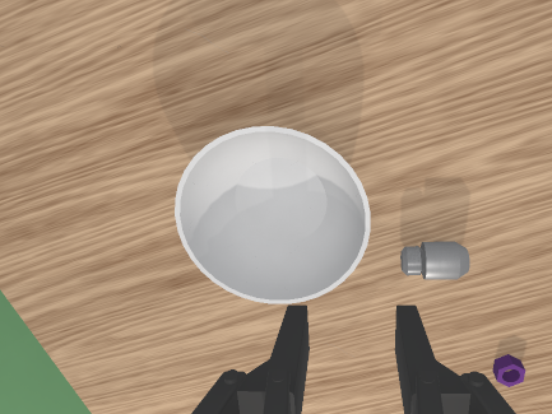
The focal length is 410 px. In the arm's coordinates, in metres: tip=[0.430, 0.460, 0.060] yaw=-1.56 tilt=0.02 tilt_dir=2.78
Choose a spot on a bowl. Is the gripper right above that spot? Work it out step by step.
Bowl: at (272, 214)
Going straight down, the gripper lands at: (351, 231)
Offset right in the image ≈ -0.053 m
Offset up in the image ≈ 0.004 m
Image right, in the arm's axes = (cos(yaw), sin(yaw)) = (cos(-1.56), sin(-1.56)) = (0.011, -1.000)
Image up, in the arm's axes = (-sin(yaw), cos(yaw)) = (1.000, 0.011)
Move = offset right × image right + offset up × image up = -0.053 × (0.011, -1.000) + 0.004 × (1.000, 0.011) = (0.003, 0.053) m
New position = tip + move = (0.430, 0.460) + (0.003, 0.053) = (0.433, 0.513) m
Length of the move = √(0.003² + 0.053²) = 0.053 m
Lined up (within 0.02 m)? 0.053 ≥ 0.02, so no
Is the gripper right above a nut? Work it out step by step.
Nut: at (510, 375)
Going straight down, the gripper lands at: (351, 231)
Offset right in the image ≈ 0.119 m
Offset up in the image ≈ -0.130 m
Image right, in the arm's axes = (cos(yaw), sin(yaw)) = (cos(-1.56), sin(-1.56)) = (0.011, -1.000)
Image up, in the arm's axes = (-sin(yaw), cos(yaw)) = (1.000, 0.011)
Move = offset right × image right + offset up × image up = 0.119 × (0.011, -1.000) + (-0.130) × (1.000, 0.011) = (-0.129, -0.120) m
New position = tip + move = (0.430, 0.460) + (-0.129, -0.120) = (0.301, 0.340) m
Length of the move = √((-0.129)² + (-0.120)²) = 0.176 m
Lined up (within 0.02 m)? 0.176 ≥ 0.02, so no
